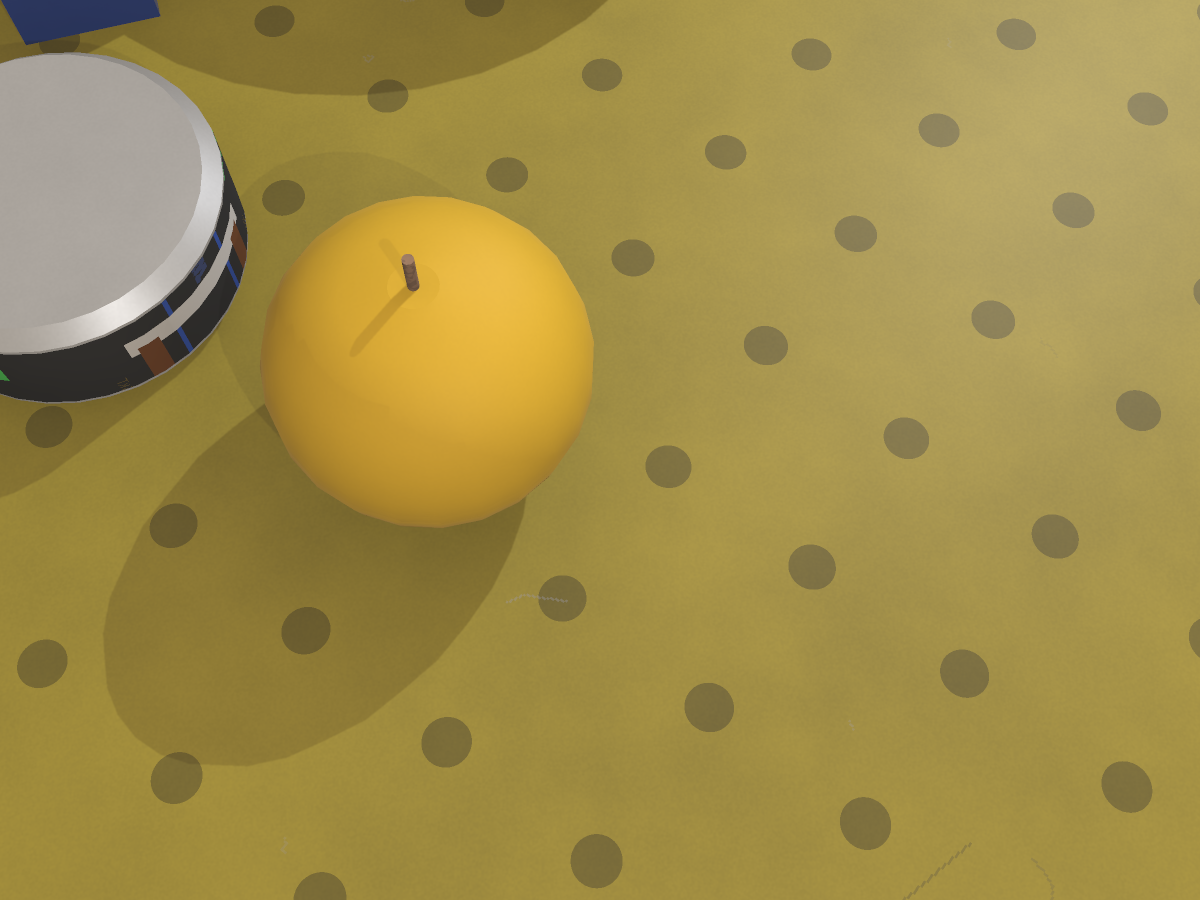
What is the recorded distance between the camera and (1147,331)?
1.136 feet

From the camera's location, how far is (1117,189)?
14.32 inches

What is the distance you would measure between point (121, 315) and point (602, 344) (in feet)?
0.380

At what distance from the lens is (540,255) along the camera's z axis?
28.7cm

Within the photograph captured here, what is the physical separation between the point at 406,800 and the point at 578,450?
0.303ft

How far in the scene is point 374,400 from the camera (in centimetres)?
26.6

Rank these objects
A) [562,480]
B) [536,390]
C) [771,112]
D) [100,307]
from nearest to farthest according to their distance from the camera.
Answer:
[536,390], [100,307], [562,480], [771,112]

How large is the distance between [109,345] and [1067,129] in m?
0.259

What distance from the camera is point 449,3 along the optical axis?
385 millimetres

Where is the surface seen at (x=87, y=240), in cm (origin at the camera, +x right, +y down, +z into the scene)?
(-11.9, -4.9, 31.1)

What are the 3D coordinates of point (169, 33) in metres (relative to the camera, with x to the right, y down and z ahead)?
(-0.122, -0.118, 0.379)

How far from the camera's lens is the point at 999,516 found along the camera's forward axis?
325 mm

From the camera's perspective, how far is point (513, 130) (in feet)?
1.206

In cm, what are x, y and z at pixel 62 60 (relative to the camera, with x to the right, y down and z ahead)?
(-13.3, -9.6, 33.1)

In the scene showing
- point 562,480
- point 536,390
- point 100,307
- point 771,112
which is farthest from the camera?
point 771,112

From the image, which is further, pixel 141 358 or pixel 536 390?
pixel 141 358

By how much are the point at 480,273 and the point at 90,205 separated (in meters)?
0.106

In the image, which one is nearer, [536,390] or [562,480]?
[536,390]

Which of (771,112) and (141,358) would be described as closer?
(141,358)

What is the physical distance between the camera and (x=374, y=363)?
0.266m

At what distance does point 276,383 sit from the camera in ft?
0.918

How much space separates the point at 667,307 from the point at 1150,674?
0.479 ft

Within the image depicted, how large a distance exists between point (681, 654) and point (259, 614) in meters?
0.099
